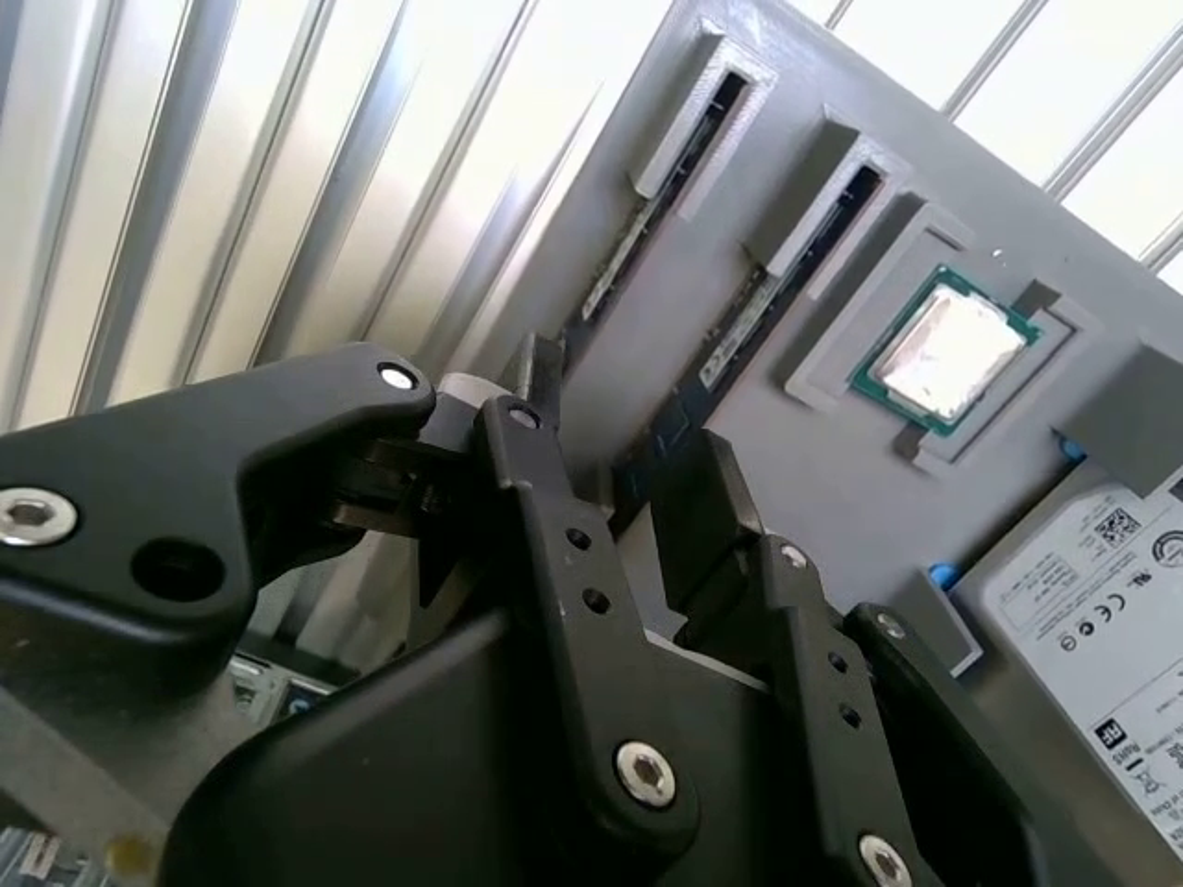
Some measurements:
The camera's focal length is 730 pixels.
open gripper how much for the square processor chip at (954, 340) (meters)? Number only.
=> 0.036
